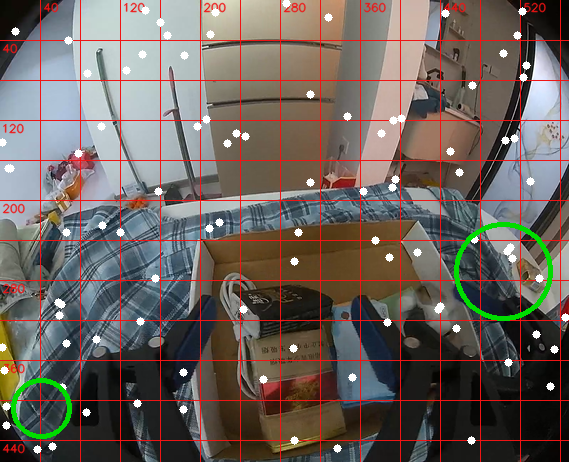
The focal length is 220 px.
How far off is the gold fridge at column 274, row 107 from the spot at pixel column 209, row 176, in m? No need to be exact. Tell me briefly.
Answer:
About 0.86 m apart.
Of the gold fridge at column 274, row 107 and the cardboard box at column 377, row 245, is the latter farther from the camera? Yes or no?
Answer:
no
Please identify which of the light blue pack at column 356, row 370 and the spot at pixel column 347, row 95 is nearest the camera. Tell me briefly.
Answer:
The light blue pack at column 356, row 370 is closer to the camera.
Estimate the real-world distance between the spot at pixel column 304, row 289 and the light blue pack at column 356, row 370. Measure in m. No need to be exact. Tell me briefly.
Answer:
Around 0.08 m.
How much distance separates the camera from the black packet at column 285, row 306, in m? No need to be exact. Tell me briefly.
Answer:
It's roughly 0.15 m from the lens.
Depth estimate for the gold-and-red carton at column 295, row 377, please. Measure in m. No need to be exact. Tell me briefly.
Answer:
Maybe 0.13 m.
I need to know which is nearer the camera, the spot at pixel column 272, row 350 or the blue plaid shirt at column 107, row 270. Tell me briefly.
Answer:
I'd say the spot at pixel column 272, row 350.
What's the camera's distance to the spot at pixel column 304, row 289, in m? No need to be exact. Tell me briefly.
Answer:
Around 0.18 m.
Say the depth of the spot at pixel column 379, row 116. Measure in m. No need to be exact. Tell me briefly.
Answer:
Its depth is about 0.93 m.
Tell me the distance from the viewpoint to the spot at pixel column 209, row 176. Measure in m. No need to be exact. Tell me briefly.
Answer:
Around 1.45 m.
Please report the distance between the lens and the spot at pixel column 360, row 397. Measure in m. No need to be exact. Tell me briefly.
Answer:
The depth is 0.11 m.
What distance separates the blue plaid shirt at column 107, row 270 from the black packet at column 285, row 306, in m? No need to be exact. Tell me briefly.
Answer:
About 0.19 m.
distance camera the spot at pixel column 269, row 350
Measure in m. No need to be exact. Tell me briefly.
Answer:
Close to 0.13 m.
